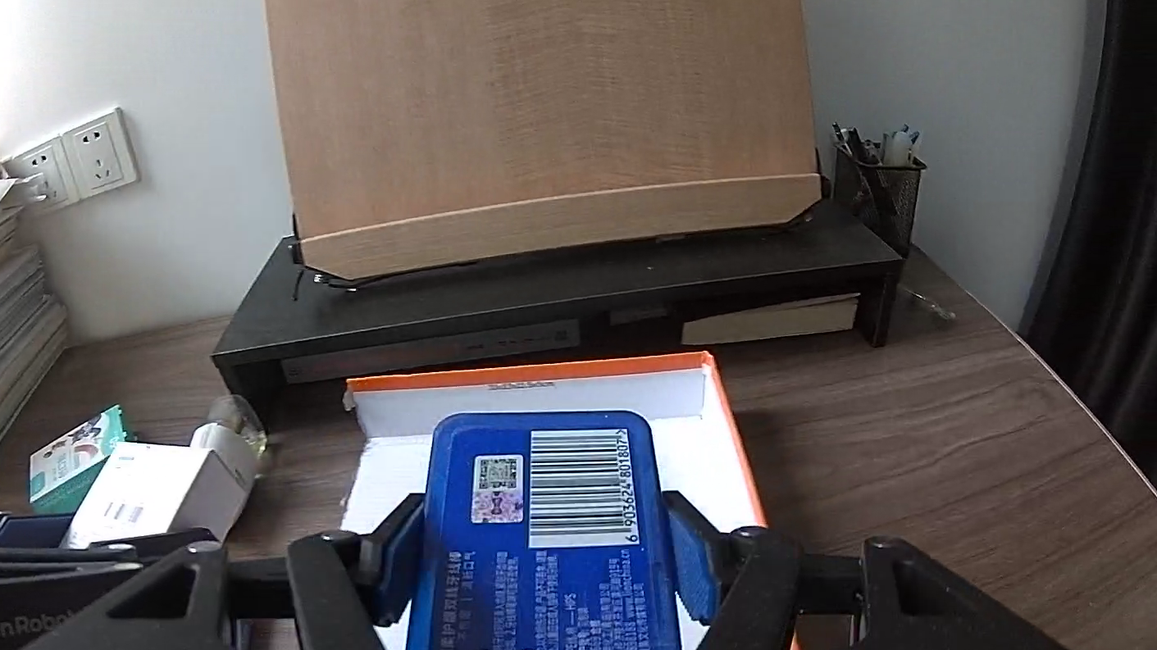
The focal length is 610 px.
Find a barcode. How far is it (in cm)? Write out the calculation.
Pixel: (580, 482)
Endpoints: (530, 489), (633, 487)
Size in pixels = sqrt((633 - 530)**2 + (489 - 487)**2) = 103 px
True size ~ 2.2 cm
Depth = focal length * true size / size in pixels = 610 * 2.2 / 103 = 13.0 cm
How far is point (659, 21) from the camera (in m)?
0.377
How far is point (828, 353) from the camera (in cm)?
42.5
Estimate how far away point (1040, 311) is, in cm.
64.9
